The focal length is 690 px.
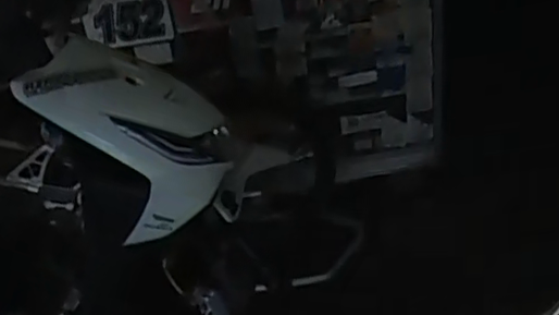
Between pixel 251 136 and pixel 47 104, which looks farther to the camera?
pixel 251 136

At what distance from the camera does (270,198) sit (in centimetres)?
196.8

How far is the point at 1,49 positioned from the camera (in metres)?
1.155

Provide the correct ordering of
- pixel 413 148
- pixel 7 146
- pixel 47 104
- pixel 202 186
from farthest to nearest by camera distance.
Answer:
pixel 413 148, pixel 7 146, pixel 202 186, pixel 47 104

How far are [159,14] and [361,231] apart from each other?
0.859m

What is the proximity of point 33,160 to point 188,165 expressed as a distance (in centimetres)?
67.6

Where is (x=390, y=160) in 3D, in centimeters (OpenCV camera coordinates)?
(33.0, 1.0, 205.9)

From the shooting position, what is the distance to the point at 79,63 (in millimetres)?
1199

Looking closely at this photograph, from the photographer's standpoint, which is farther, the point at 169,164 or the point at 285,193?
the point at 285,193

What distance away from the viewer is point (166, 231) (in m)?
1.242

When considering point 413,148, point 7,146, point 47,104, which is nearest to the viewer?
point 47,104

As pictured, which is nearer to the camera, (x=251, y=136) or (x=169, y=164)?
(x=169, y=164)

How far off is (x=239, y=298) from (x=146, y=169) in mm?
530

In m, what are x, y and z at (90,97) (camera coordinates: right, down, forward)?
(-0.318, -0.101, 1.164)

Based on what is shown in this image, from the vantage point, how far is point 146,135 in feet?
3.924

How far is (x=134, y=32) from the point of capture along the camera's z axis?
1.836 m

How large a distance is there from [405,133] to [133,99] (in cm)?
102.9

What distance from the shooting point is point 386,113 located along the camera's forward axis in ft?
6.546

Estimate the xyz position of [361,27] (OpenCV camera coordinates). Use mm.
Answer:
(219, -345, 1854)

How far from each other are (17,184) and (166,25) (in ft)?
1.847

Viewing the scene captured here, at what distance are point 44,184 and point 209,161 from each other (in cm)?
67.7

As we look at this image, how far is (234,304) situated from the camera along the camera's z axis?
5.207ft

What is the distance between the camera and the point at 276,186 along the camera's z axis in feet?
6.414
